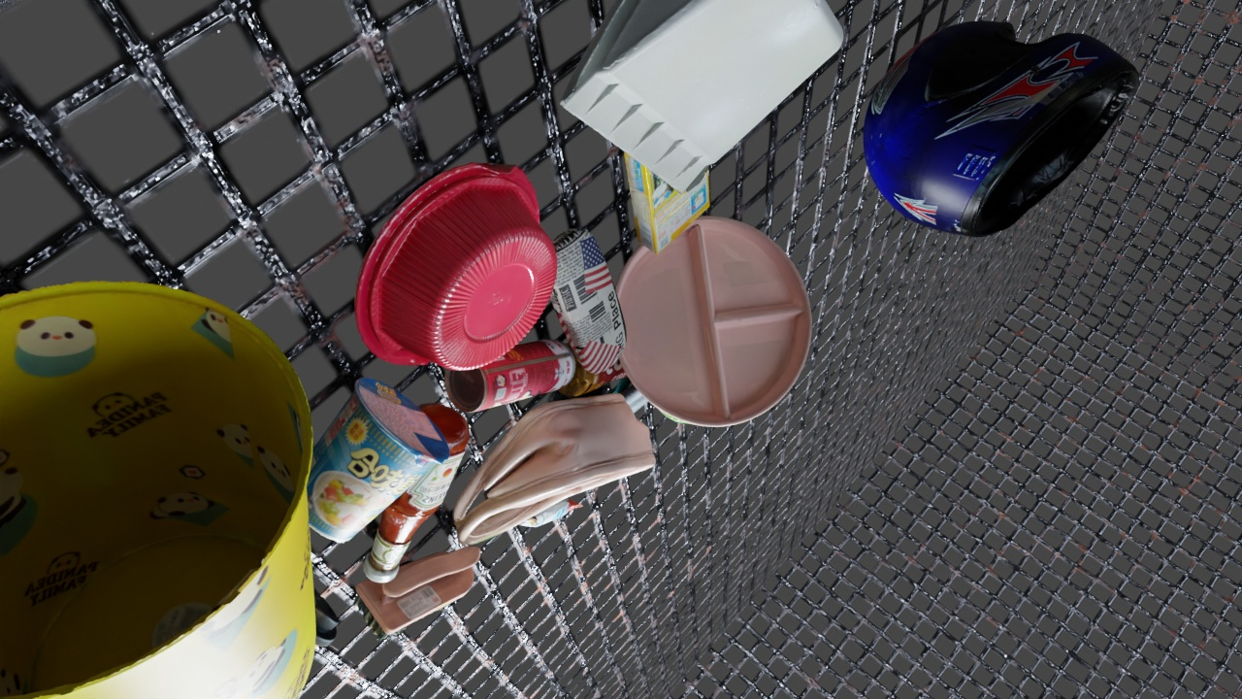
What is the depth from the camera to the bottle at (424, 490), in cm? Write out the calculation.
Opposite edges: (451, 407), (386, 583)
Real span parallel to the image plane ≈ 17.8 cm
Apparent span = √((451 − 386)² + (583 − 407)²) = 188 px
Focal length ≈ 890 px
Distance from the camera = focal length × real span ÷ apparent span = 890 × 17.8 ÷ 188 = 84.3 cm
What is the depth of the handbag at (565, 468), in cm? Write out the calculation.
Opposite edges: (453, 514), (648, 429)
Real span parallel to the image plane ≈ 23.7 cm
Apparent span = √((648 − 453)² + (514 − 429)²) = 213 px
Distance from the camera = focal length × real span ÷ apparent span = 890 × 23.7 ÷ 213 = 99.0 cm
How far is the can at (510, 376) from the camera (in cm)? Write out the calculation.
Opposite edges: (446, 392), (574, 356)
Real span parallel to the image plane ≈ 12.8 cm
Apparent span = √((574 − 446)² + (392 − 356)²) = 133 px
Distance from the camera = focal length × real span ÷ apparent span = 890 × 12.8 ÷ 133 = 85.7 cm
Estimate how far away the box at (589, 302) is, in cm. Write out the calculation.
Opposite edges: (565, 232), (607, 374)
Real span parallel to the image plane ≈ 14.6 cm
Apparent span = √((607 − 565)² + (374 − 232)²) = 148 px
Distance from the camera = focal length × real span ÷ apparent span = 890 × 14.6 ÷ 148 = 87.8 cm
